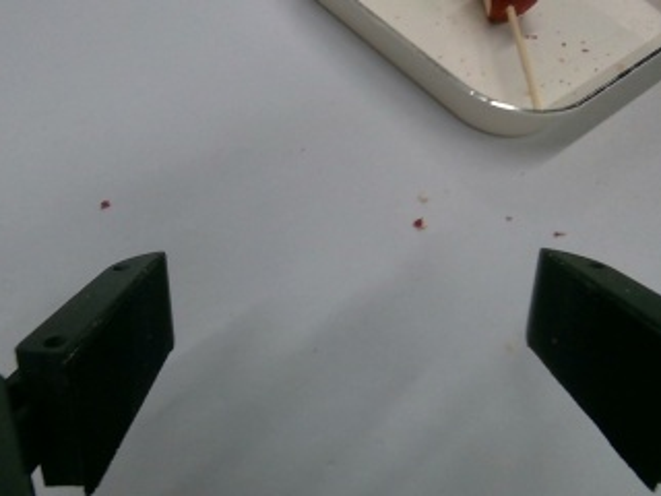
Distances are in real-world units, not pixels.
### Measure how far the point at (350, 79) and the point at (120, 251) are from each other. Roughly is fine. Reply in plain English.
The 3D distance between the point at (350, 79) and the point at (120, 251) comes to 11cm.

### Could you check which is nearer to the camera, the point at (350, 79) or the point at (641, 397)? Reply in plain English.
Comparing the point at (350, 79) with the point at (641, 397), the nearer to the camera is the point at (641, 397).

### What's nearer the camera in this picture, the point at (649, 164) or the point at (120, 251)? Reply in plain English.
Weighing the point at (649, 164) against the point at (120, 251) for camera distance, the nearer is the point at (120, 251).

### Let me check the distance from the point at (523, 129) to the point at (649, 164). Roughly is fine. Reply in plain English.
Taking depth into account, the point at (523, 129) and the point at (649, 164) are 5cm apart.

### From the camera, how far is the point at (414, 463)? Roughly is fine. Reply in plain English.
The camera sees the point at (414, 463) at a depth of 11cm.

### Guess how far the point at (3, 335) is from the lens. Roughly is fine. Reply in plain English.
The camera is separated from the point at (3, 335) by 12cm.

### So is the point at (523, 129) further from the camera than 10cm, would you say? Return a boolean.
True

